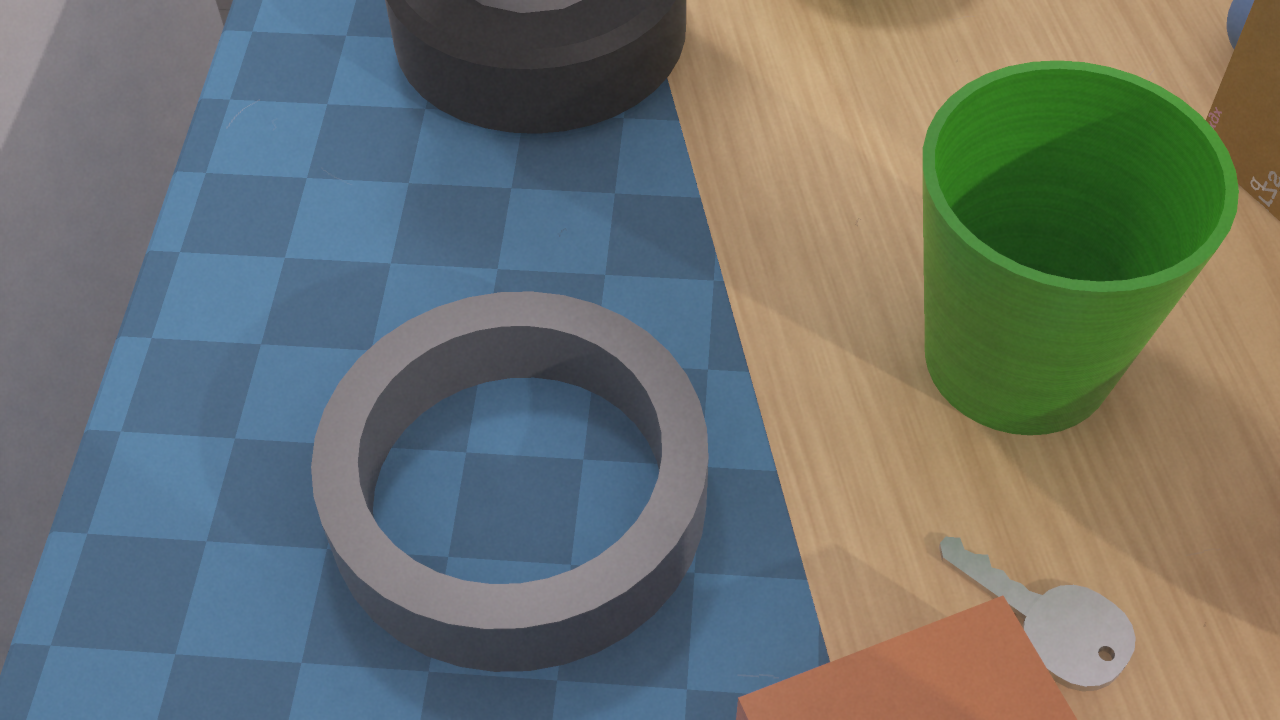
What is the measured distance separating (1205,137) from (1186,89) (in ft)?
0.412

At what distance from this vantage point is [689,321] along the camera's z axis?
43.3 centimetres

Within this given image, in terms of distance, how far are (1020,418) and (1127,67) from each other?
0.152 meters

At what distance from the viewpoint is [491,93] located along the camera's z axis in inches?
18.07

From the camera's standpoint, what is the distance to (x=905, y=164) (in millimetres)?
466

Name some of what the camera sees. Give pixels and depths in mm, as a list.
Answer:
- cup [1066, 212]: 412 mm
- key [1056, 621]: 374 mm

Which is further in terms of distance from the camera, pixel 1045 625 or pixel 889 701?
pixel 1045 625

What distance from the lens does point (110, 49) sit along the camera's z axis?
640mm

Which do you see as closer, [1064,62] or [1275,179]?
[1064,62]

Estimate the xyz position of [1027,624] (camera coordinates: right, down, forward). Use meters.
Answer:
(0.095, 0.065, 0.374)

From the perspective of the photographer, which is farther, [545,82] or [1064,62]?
[545,82]

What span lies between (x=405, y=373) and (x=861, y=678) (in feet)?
0.463

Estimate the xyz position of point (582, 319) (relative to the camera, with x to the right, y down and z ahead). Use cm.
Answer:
(-1.5, -1.1, 40.4)

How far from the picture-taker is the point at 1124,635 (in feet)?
1.219

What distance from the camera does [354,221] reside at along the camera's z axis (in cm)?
45.7

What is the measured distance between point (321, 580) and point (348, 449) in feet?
0.115

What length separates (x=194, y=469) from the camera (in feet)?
1.335

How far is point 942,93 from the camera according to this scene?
484 mm
